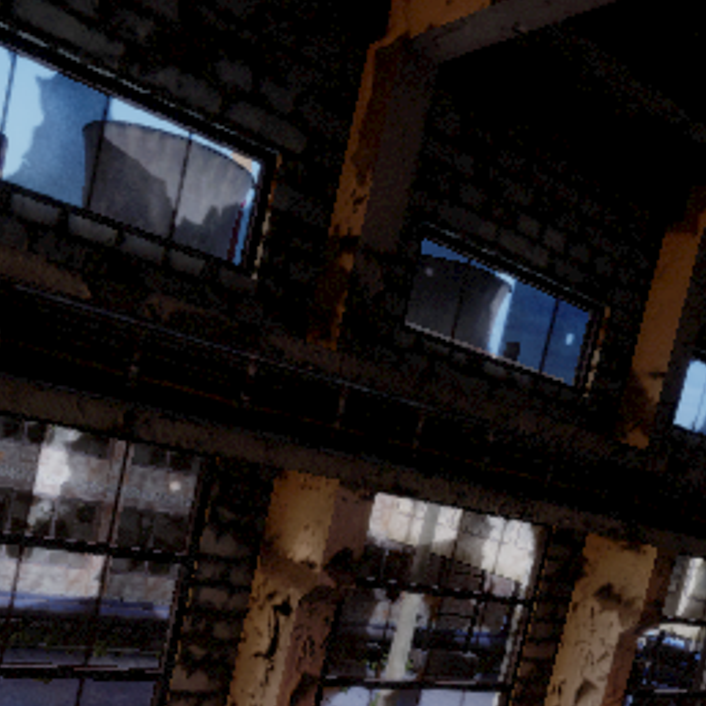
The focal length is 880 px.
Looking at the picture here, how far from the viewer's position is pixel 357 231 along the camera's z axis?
7874 millimetres

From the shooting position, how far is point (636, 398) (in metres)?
10.5

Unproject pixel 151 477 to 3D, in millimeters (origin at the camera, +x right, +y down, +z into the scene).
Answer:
(-6406, 4083, 27835)

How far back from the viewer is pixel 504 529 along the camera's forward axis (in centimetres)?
3683

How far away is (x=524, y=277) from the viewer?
9754 millimetres

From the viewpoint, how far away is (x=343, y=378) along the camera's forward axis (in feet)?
24.1

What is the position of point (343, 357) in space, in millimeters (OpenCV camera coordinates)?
(-72, 85, 7178)

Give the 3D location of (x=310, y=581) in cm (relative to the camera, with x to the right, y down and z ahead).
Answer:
(-36, 193, 713)

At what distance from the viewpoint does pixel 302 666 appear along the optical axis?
7.23 m

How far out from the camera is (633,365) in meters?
10.7

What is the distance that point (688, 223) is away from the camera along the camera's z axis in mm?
10701

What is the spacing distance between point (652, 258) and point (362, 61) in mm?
4442

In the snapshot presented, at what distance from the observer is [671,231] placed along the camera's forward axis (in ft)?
35.6
